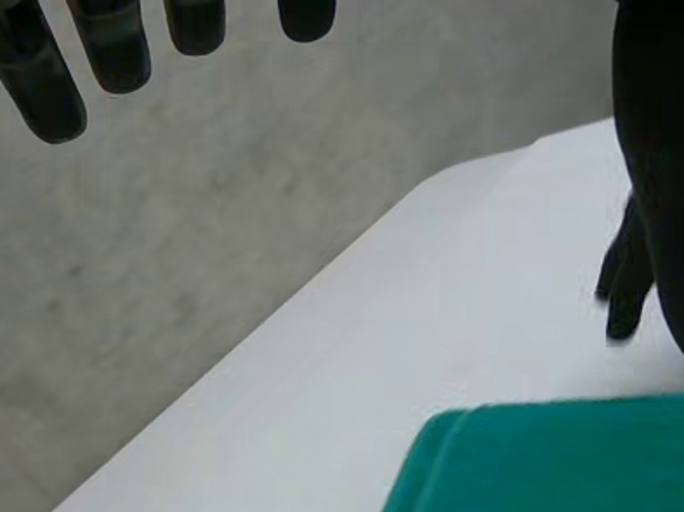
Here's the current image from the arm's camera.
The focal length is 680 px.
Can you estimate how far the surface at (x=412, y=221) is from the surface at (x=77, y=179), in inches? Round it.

15

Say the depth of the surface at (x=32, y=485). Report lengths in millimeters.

605

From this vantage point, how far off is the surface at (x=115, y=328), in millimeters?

675

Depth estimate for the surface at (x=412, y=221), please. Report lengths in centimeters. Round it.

83

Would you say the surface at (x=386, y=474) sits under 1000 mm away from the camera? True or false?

True.

